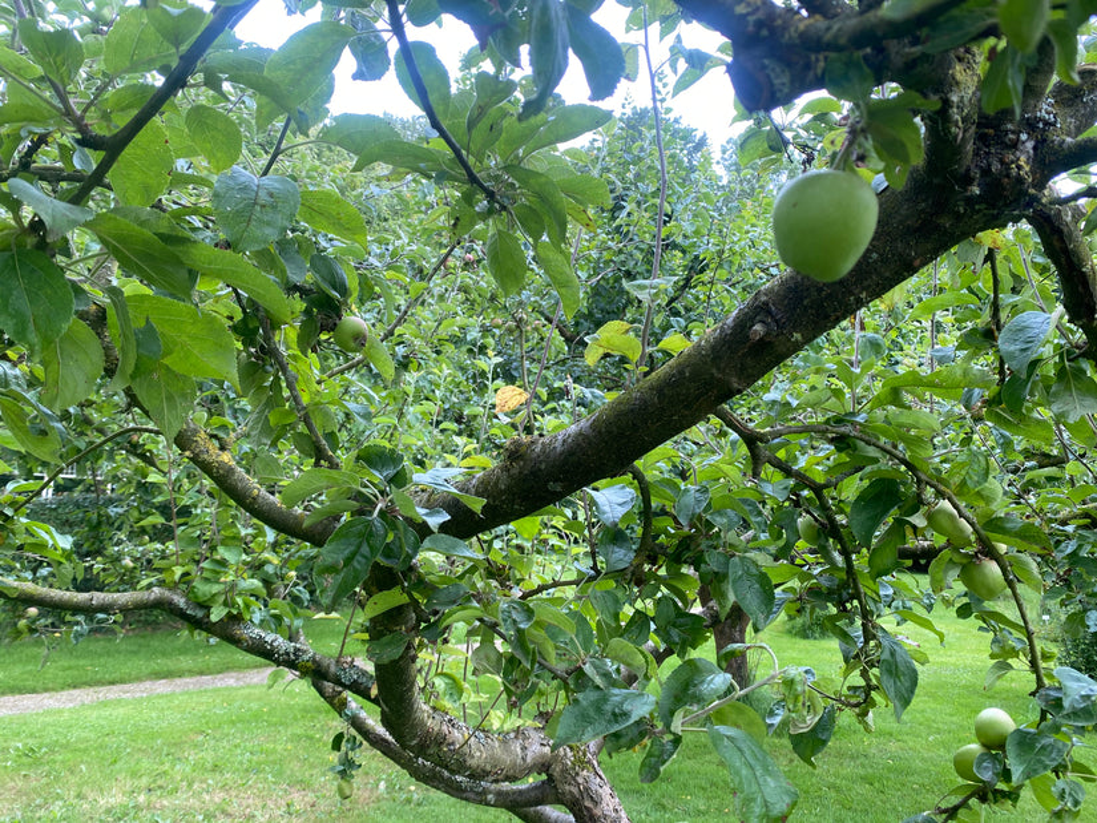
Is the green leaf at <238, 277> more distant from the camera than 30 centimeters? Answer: Yep
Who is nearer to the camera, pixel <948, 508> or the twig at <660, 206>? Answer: Pixel <948, 508>
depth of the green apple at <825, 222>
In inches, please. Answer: 18.3 inches
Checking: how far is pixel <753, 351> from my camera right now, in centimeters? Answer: 64.2 centimeters
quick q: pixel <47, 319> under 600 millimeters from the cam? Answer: Yep
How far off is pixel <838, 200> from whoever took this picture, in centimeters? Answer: 46.5 centimeters
